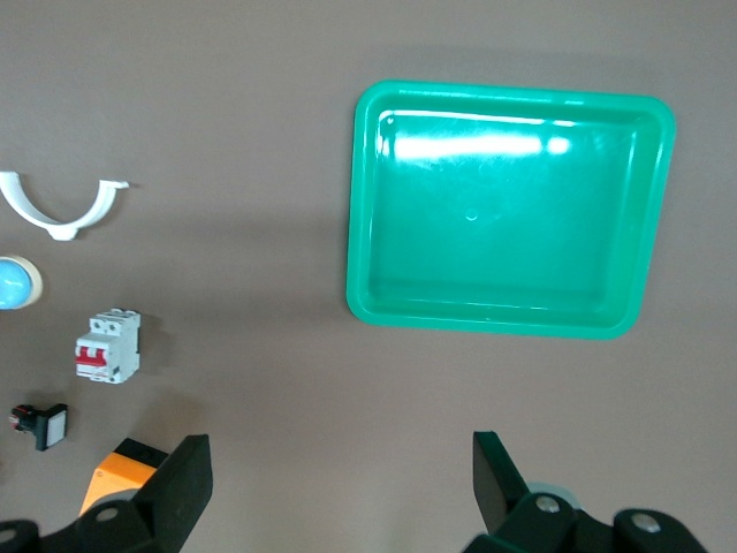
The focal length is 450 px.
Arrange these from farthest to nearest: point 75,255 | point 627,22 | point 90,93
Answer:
1. point 75,255
2. point 90,93
3. point 627,22

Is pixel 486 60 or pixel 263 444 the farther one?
pixel 263 444

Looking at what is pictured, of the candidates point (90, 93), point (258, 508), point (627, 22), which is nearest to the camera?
point (627, 22)

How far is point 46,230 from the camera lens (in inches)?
20.68

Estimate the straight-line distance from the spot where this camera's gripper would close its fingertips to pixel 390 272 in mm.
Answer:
367

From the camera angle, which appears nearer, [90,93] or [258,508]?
[90,93]

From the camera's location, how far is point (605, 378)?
546 mm

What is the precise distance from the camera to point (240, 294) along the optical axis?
536mm

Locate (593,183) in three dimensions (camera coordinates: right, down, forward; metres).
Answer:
(0.248, -0.106, 0.494)

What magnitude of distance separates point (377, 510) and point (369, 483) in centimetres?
4.4

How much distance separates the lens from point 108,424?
0.579 meters

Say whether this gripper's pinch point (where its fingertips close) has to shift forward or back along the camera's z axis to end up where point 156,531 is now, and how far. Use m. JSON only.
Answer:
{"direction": "back", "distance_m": 0.053}

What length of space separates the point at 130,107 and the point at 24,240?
20.9 centimetres

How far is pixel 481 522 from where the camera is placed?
59.5 cm

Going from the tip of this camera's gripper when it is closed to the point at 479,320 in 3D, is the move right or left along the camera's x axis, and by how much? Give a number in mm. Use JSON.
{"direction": "right", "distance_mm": 135}

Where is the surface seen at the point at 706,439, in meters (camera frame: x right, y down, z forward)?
(0.425, 0.204, 0.560)

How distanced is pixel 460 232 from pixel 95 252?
43.3 centimetres

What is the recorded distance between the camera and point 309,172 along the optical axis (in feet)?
1.649

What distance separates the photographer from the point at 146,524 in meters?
0.108

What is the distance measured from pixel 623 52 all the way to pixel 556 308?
285 mm

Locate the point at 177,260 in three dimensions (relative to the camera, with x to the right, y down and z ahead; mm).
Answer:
(-230, -21, 529)

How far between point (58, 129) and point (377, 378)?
469 mm

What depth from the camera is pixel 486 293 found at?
1.723 feet

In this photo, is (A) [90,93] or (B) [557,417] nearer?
(A) [90,93]

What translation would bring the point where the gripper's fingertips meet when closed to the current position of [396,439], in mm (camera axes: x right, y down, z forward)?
(43, 147, 408)

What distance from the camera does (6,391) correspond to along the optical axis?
1.878 ft

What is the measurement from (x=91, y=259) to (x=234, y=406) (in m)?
0.249
